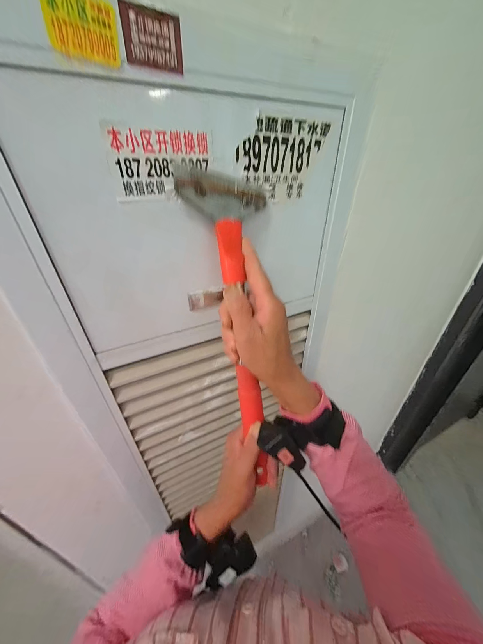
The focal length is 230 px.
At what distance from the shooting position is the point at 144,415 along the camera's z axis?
33.9cm

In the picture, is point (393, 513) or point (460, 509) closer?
point (393, 513)

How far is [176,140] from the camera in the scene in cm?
19.8

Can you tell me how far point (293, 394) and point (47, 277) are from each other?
256 mm

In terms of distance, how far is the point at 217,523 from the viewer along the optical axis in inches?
11.01

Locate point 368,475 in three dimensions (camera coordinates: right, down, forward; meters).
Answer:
(0.142, 0.172, 0.258)

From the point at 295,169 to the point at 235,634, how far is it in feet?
1.50

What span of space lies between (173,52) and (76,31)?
6.1 cm

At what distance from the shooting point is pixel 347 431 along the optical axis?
0.26 m

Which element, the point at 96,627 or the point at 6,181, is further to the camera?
the point at 96,627

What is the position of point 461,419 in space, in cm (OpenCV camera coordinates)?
(147.6, 65.2, 154.8)

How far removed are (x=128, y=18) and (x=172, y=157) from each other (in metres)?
0.08

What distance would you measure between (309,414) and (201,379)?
0.17 metres

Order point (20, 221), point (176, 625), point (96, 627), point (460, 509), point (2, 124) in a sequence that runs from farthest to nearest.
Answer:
point (460, 509) → point (96, 627) → point (176, 625) → point (20, 221) → point (2, 124)

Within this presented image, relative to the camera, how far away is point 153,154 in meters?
0.20

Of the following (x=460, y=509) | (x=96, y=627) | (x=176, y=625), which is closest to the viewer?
(x=176, y=625)

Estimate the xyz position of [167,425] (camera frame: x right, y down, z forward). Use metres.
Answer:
(-0.117, 0.165, 0.368)

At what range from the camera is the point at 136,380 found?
11.92 inches

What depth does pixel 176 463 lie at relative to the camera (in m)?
0.43

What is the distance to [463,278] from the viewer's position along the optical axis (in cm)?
59.0

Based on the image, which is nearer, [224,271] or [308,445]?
[224,271]

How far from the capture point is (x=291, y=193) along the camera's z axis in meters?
0.27

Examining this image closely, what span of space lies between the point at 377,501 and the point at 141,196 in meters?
0.39
